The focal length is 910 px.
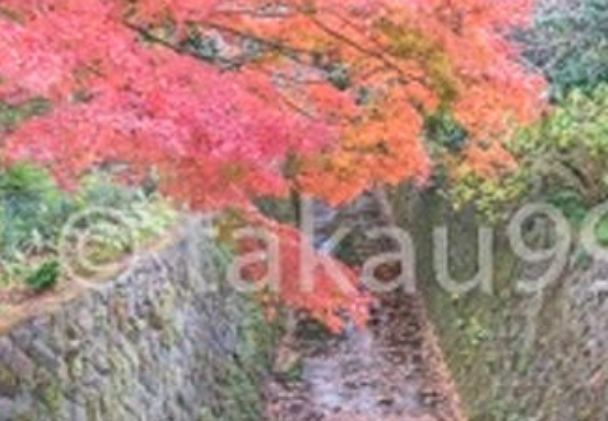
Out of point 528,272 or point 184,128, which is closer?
point 184,128

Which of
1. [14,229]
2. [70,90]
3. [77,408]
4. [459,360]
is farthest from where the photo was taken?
[459,360]

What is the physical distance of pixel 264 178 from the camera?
26.2 ft

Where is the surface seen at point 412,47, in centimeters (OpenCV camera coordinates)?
(99, -147, 826)

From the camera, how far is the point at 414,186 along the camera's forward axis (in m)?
23.4

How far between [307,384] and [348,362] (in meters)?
1.42

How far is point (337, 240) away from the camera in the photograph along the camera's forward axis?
87.5ft

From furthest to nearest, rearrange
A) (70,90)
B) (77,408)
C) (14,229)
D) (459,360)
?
(459,360) → (14,229) → (77,408) → (70,90)

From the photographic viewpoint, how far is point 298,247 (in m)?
11.2

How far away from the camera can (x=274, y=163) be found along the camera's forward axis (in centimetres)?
849

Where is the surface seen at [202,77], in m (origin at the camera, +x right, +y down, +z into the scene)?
(-0.78, -1.03, 7.17)

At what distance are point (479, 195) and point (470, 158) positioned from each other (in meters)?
2.23

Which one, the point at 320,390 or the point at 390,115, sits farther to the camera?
the point at 320,390

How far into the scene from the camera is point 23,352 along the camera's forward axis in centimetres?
721

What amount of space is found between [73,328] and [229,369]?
537cm

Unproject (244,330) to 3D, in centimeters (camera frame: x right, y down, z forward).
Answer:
(-99, 199, 1508)

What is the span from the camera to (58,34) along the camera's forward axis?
235 inches

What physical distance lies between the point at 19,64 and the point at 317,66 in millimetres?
5380

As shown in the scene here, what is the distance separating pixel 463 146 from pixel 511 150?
7.13ft

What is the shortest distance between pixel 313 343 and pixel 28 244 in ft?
31.1

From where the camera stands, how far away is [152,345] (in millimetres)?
10434

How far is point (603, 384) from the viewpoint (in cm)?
902

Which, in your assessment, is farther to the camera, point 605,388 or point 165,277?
point 165,277
